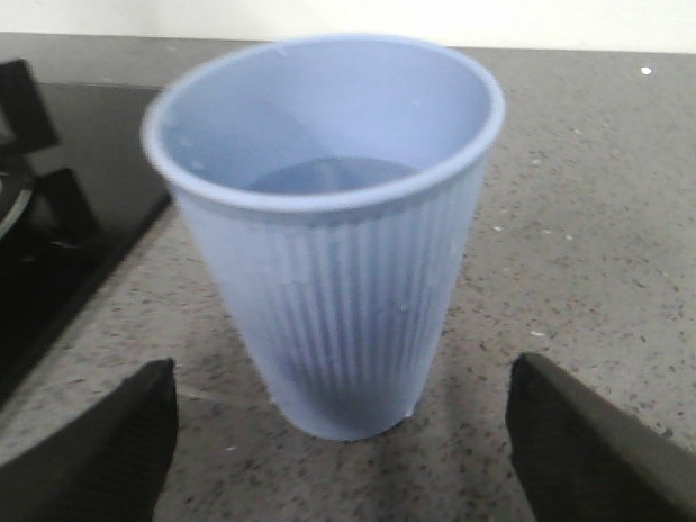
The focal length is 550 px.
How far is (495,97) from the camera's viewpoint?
0.125 meters

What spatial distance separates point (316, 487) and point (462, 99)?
4.72 inches

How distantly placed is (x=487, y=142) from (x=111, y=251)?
0.193m

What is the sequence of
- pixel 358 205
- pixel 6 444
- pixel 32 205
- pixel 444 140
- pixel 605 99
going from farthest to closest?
pixel 605 99, pixel 32 205, pixel 6 444, pixel 444 140, pixel 358 205

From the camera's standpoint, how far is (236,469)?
0.175m

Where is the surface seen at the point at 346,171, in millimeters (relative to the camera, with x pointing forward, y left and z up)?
(171, 0, 28)

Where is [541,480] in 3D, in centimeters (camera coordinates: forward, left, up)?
(9.8, -3.4, -3.8)

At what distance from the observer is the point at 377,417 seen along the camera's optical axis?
169 mm

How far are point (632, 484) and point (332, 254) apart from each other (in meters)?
0.062

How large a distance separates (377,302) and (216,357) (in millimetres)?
105

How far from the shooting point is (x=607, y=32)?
0.377 m

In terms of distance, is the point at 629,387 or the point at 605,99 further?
the point at 605,99

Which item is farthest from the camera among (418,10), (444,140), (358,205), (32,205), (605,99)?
(418,10)

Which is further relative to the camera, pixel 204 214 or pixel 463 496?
pixel 463 496

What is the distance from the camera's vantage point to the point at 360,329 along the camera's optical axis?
130mm

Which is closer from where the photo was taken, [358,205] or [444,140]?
[358,205]

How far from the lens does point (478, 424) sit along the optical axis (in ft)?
0.594

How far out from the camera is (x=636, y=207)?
0.258 m

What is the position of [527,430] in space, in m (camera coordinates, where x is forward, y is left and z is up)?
(0.104, -0.034, -0.032)

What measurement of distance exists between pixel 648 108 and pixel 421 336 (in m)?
0.259

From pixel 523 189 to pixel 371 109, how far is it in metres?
0.137

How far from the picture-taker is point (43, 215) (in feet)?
0.895

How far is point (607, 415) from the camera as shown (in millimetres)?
85
